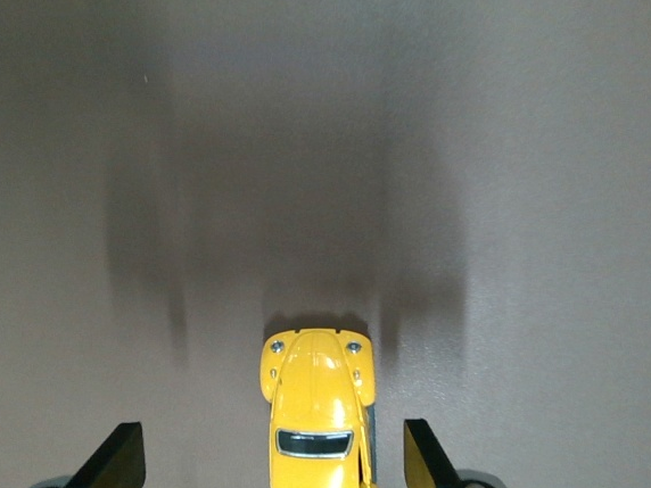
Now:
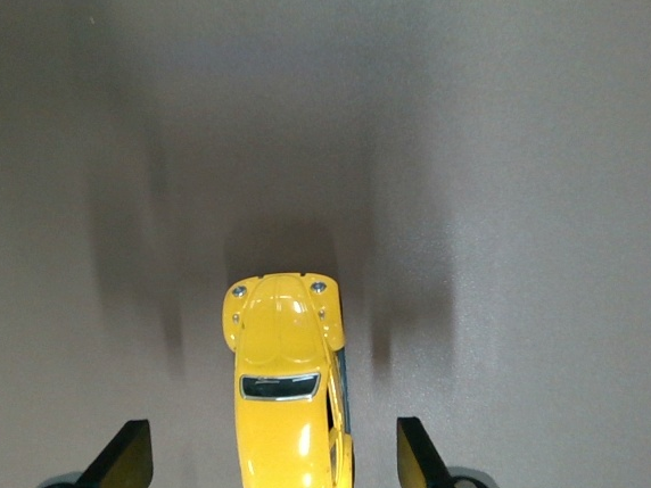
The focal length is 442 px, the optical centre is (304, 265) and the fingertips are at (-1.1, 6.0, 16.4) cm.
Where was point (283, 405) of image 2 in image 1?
[316, 462]
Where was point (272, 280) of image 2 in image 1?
[309, 336]
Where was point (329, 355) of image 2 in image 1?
[361, 412]
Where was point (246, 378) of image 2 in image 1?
[282, 431]
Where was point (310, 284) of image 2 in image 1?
[345, 344]
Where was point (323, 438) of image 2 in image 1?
out of view
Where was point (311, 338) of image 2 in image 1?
[345, 396]
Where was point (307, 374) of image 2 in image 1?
[341, 432]
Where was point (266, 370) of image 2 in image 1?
[302, 425]
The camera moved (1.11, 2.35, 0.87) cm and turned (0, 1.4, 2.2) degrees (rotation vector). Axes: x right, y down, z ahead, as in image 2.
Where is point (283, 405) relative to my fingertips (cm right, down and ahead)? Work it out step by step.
Match in image 1: (316, 462)
Lens distortion: small
Corrected for the turn = (316, 462) rotated by (0, -1.4, -2.2) degrees = (313, 461)
Disparity in y = 461 - 405 = 56 px
Pixels from centre = 461 - 265 = 196 px
Depth = (focal length * move down - pixels from centre * move ahead) / disparity = (442 * 2.35 - 196 * 0.87) / 56 = (1038.7 - 170.52) / 56 = 868.18 / 56 = 15.5 cm
Right of the camera = (x - centre x) * depth / focal length = (283 - 304) * 15.5 / 442 = -0.7 cm
Down from the camera = (y - centre y) * depth / focal length = (405 - 265) * 15.5 / 442 = 4.9 cm
From the fingertips = (right, down, depth) - fingertips = (-0.7, 4.9, 15.5) - (-1.1, 6.0, 16.4) = (0.4, -1.1, -0.9) cm
If I closed now, would that point be between the fingertips? maybe
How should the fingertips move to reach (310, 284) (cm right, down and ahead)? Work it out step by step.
Match in image 1: (345, 344)
Lens distortion: small
Corrected for the turn = (345, 344) rotated by (0, -1.4, -2.2) degrees = (337, 342)
Disparity in y = 342 - 284 = 58 px
Pixels from centre = 342 - 265 = 77 px
Depth = (focal length * move down - pixels from centre * move ahead) / disparity = (442 * 2.35 - 77 * 0.87) / 58 = (1038.7 - 66.99) / 58 = 971.71 / 58 = 16.8 cm
Right of the camera = (x - centre x) * depth / focal length = (310 - 304) * 16.8 / 442 = 0.2 cm
Down from the camera = (y - centre y) * depth / focal length = (284 - 265) * 16.8 / 442 = 0.7 cm
From the fingertips = (right, down, depth) - fingertips = (0.2, 0.7, 16.8) - (-1.1, 6.0, 16.4) = (1.3, -5.3, 0.4) cm
If I closed now, would that point be between the fingertips? no
